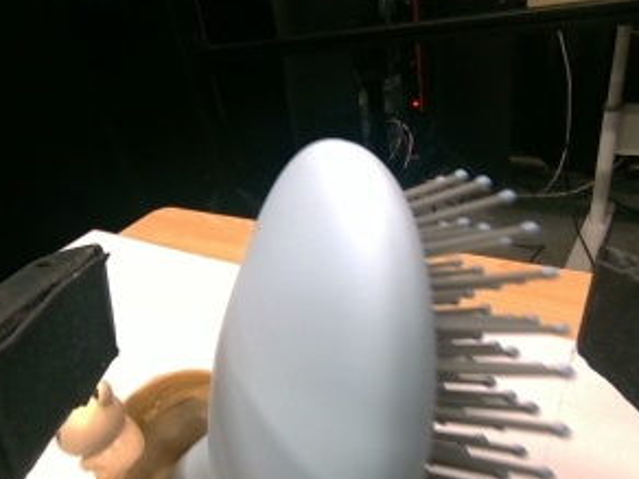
Estimate how far from the lens point 349,110 is. [m] About 1.48 m
Estimate how far from the lens point 578,456 is. [m] About 0.23 m
Estimate how far from the lens point 62,173 is. [m] About 1.17 m
Estimate how far from the lens point 160,130 is. [m] About 1.37 m
Estimate how far from the lens point 1,265 is. [m] About 1.07 m
Estimate how far from the lens point 178,193 is. [m] About 1.46 m
Estimate the camera's range to point 353,112. [m] About 1.50 m
